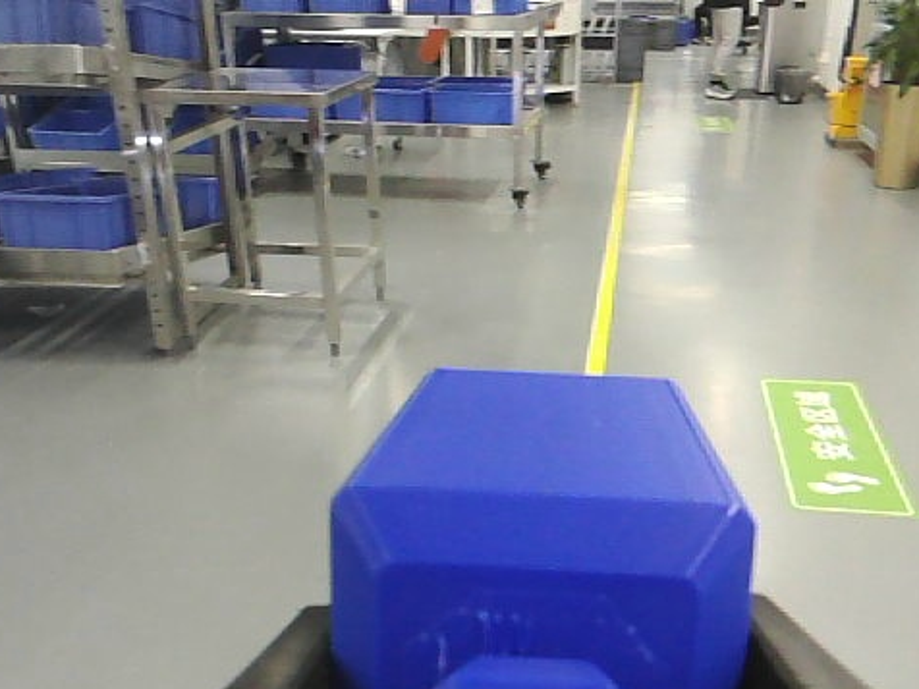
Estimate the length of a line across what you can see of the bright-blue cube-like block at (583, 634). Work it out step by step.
True size ≈ 4.8 cm
Edge pixels: (331, 623), (750, 642)
Apparent size = √((750 - 331)² + (642 - 623)²) = 419 px
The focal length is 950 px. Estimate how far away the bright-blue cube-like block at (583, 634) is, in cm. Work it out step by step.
Depth = focal length × true size / apparent size = 950 × 4.8 / 419 = 10.9 cm
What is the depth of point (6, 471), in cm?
228.3
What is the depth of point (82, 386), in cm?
273.3
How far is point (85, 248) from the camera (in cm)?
273.6
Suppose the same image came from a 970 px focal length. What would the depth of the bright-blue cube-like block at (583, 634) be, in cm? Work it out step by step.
Depth = focal length × true size / apparent size = 970 × 4.8 / 419 = 11.1 cm
